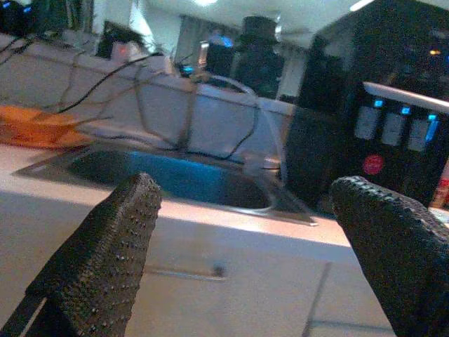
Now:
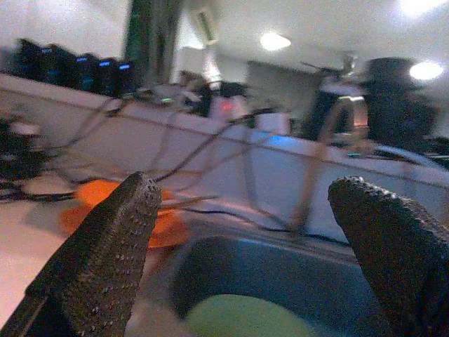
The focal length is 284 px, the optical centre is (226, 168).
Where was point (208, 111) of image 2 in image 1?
[110, 53]
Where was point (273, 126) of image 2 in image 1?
[159, 66]
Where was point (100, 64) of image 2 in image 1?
[4, 6]
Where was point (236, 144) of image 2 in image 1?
[129, 80]
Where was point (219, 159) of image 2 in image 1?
[118, 93]
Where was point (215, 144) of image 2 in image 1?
[113, 80]
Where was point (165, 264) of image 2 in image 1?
[63, 156]
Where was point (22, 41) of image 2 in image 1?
out of view
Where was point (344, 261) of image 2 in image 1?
[210, 166]
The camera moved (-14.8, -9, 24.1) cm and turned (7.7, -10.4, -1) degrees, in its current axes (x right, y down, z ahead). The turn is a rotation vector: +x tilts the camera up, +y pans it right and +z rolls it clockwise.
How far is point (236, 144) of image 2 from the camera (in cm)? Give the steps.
In image 1: (129, 80)
Lens distortion: small
Corrected for the turn = (129, 80) rotated by (-7.7, 10.4, 1) degrees = (187, 122)
Parallax in x = 187 − 236 = -49 px
Pixels from centre = 187 − 226 = -39 px
Depth = (focal length × move right − pixels from centre × move ahead) ÷ parallax = (284 × (-14.8) − (-39) × 24.1) ÷ (-49) = (-4203.2 − (-939.9)) ÷ (-49) = -3263.3 ÷ (-49) = 66.6 cm
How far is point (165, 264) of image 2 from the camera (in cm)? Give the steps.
In image 1: (63, 156)
Lens distortion: small
Corrected for the turn = (63, 156) rotated by (-7.7, 10.4, 1) degrees = (125, 192)
Parallax in y = 192 − 264 = -72 px
Pixels from centre = 192 − 168 = 24 px
Depth = (focal length × move down − pixels from centre × move ahead) ÷ parallax = (284 × (-9) − 24 × 24.1) ÷ (-72) = (-2556 − 578.4) ÷ (-72) = -3134.4 ÷ (-72) = 43.5 cm
